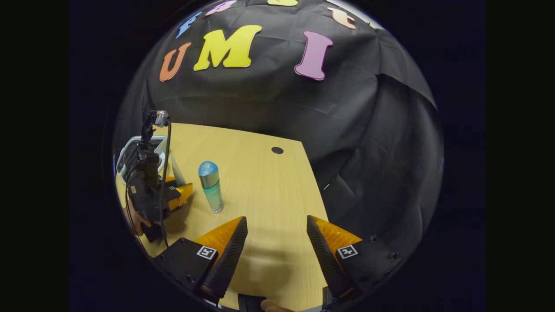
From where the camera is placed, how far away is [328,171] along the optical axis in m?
0.885

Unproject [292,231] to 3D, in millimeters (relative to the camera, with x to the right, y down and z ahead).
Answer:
(38, 202, 290)

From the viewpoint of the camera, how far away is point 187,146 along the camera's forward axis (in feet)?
1.612

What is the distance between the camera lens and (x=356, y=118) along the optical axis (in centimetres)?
66.9

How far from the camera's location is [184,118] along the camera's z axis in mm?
668

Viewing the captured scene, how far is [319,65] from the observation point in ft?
1.579

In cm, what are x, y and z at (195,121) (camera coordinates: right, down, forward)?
(-48.4, -24.5, 67.7)

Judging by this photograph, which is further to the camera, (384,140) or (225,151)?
(384,140)

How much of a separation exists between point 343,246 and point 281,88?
0.662m

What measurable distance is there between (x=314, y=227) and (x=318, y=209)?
10.98 inches

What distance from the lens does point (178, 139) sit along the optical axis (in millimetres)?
520

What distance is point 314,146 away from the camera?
767mm

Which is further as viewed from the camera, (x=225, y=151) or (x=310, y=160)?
(x=310, y=160)

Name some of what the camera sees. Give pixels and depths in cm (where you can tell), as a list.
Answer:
- bottle (210,186): 22.2 cm
- suitcase (130,149)

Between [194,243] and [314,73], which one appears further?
[314,73]

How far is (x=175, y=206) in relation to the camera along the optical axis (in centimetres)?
18.6

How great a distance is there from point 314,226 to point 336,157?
0.777m

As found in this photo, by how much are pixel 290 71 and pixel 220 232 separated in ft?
2.223
